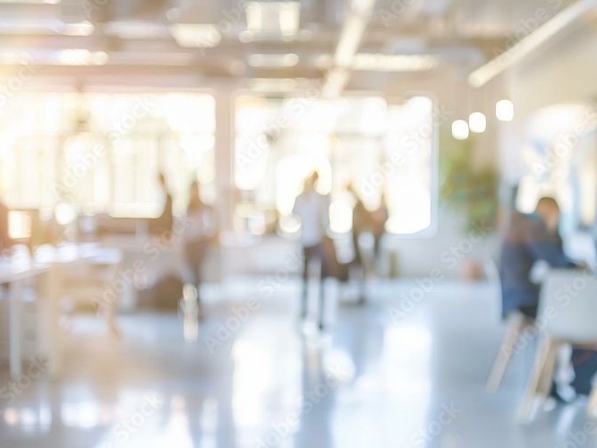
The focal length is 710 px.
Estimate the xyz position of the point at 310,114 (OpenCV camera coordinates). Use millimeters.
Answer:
(165, -1532, 9967)

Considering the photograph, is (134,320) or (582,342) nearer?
(582,342)

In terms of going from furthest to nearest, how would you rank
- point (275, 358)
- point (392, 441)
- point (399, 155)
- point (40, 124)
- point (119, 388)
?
point (399, 155), point (40, 124), point (275, 358), point (119, 388), point (392, 441)

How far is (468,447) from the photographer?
3233mm

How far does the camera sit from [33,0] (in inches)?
283

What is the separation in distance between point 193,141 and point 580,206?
5.49m

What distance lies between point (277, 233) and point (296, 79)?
2.14m

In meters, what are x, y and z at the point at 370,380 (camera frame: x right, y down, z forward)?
(0.47, 1.00, 4.56)

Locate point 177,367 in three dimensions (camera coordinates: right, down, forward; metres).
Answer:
(-0.83, 0.99, 4.96)

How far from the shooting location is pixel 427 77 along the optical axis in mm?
10813

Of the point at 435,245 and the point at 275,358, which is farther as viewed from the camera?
the point at 435,245

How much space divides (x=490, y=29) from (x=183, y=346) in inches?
201

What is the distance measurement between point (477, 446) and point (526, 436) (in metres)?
0.30

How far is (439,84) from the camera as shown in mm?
10888

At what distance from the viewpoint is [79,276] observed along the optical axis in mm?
6105

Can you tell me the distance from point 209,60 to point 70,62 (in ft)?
6.58

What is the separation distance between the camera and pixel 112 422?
367cm

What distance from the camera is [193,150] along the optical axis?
10.2 m

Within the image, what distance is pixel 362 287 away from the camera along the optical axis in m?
8.78

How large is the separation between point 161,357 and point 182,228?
6.37 ft

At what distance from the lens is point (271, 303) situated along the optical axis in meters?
8.26

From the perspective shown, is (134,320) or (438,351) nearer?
(438,351)

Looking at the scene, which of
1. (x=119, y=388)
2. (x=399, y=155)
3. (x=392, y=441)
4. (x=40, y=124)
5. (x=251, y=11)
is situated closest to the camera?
(x=392, y=441)
